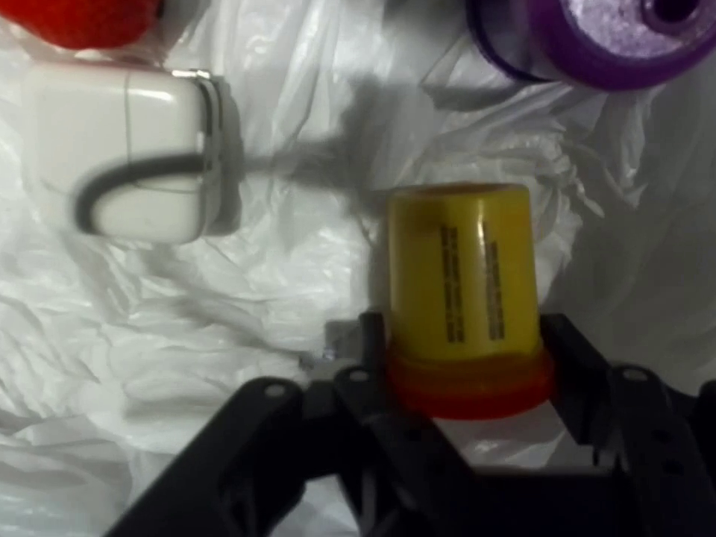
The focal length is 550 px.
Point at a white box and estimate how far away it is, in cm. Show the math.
Location: (160, 112)
Edge pixels: (115, 238), (126, 67)
Size in pixels = sqrt((126 - 115)^2 + (238 - 67)^2) = 171 px
Actual size ≈ 4.4 cm
Distance = focal length * actual size / size in pixels = 550 * 4.4 / 171 = 14.2 cm
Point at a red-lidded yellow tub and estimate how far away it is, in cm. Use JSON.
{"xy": [465, 277], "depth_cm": 13.4}
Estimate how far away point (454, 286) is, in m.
0.134
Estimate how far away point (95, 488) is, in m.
0.180
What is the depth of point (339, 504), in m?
0.186
